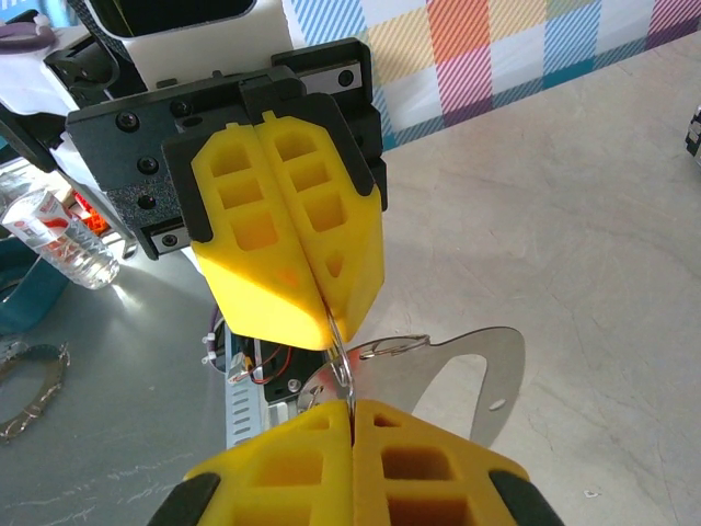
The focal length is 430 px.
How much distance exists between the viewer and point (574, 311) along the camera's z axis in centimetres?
42.0

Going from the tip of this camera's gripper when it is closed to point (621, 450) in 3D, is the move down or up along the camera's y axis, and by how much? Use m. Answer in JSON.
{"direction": "down", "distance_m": 0.112}

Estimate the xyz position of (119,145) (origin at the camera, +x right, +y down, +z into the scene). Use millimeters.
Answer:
(-69, -37, 131)

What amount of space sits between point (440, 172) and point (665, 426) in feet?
1.287

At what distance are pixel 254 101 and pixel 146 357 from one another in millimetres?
505

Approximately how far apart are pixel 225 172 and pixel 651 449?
0.383 metres

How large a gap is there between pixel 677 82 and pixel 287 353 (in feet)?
2.075

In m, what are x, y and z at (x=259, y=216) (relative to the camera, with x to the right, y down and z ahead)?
(-0.021, -0.012, 0.106)

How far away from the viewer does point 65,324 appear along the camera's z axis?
0.633 m

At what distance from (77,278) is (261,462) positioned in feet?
2.285

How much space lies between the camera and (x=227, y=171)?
4.61 inches

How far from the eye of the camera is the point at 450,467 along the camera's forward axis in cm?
6.6

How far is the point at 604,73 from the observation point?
2.112 feet

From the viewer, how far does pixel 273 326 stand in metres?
0.107

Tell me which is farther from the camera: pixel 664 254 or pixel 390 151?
pixel 390 151

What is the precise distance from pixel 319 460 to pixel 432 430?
2.1cm

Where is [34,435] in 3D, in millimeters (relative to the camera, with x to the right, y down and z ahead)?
(-377, 207, 517)

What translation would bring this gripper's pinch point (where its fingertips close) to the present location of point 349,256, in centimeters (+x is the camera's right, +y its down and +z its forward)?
(0.0, -3.7, 1.0)

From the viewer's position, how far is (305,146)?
12.1 centimetres

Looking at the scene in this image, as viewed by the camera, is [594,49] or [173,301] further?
[594,49]

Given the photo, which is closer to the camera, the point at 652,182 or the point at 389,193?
the point at 652,182

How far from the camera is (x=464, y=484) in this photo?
0.060m

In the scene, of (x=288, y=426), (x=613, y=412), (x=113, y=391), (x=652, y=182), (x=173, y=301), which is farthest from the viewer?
(x=173, y=301)

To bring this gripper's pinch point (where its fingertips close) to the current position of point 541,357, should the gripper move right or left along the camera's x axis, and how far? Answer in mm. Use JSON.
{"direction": "right", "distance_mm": 182}

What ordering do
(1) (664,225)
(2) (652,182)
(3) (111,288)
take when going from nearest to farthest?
(1) (664,225)
(2) (652,182)
(3) (111,288)

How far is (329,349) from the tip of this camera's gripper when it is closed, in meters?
0.020

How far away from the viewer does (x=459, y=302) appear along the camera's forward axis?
1.524ft
